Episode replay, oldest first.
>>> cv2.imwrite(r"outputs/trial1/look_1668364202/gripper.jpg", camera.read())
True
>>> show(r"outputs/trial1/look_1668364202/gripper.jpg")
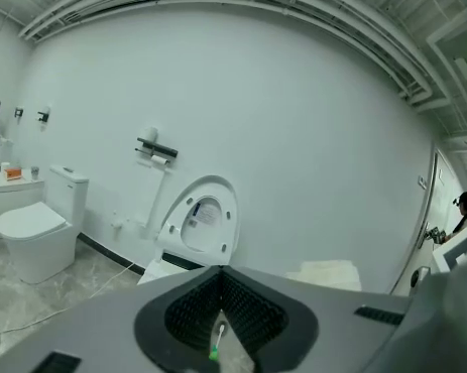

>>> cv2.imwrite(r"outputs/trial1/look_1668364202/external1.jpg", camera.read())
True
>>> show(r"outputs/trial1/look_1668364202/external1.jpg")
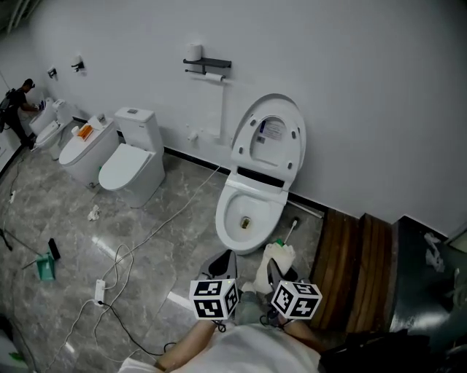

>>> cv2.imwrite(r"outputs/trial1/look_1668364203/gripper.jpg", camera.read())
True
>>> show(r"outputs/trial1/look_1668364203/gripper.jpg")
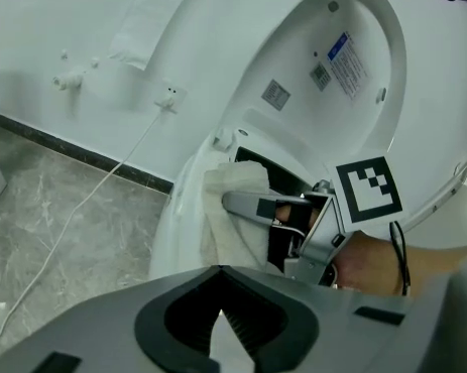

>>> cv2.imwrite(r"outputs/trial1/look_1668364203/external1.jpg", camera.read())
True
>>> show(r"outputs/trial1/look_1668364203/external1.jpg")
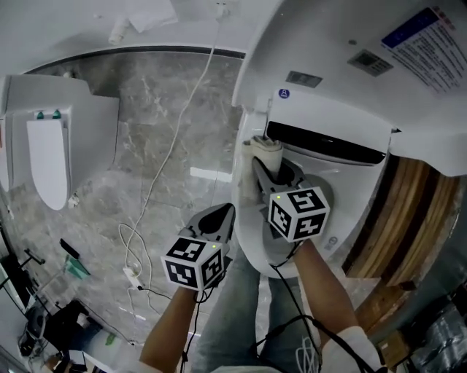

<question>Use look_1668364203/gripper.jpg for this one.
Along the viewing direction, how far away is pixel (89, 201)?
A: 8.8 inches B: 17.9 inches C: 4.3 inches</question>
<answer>B</answer>
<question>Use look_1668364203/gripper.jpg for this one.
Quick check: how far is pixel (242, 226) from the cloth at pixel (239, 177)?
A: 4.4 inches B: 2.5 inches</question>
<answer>B</answer>
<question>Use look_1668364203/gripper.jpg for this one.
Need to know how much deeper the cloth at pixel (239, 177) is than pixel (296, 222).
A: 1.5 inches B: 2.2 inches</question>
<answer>B</answer>
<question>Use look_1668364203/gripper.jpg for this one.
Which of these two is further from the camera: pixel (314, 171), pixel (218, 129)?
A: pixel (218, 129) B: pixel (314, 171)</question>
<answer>B</answer>
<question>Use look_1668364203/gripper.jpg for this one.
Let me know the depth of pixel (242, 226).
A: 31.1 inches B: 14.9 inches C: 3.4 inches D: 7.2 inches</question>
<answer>D</answer>
